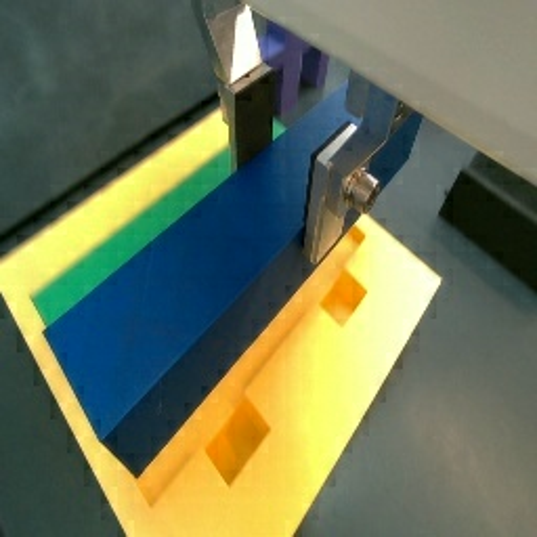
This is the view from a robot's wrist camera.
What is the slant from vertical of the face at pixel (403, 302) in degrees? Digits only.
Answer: 90
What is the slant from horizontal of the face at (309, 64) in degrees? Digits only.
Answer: 87
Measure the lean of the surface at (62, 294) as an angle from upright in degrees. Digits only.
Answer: 89
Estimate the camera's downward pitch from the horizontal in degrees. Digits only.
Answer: 53
